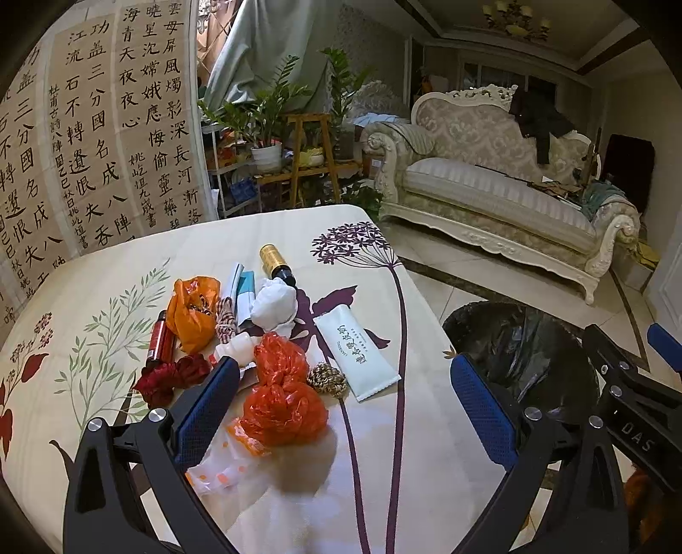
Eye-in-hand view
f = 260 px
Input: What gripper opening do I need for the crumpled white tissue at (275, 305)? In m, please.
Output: 0.039 metres
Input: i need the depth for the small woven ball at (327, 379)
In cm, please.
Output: 17.8 centimetres
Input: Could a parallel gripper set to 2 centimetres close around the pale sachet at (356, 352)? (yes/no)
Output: No
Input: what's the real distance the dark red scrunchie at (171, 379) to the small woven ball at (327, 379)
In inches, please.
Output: 4.9 inches
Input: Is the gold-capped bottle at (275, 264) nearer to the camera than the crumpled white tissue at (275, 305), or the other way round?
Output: The crumpled white tissue
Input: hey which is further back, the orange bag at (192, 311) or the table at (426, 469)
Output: The orange bag
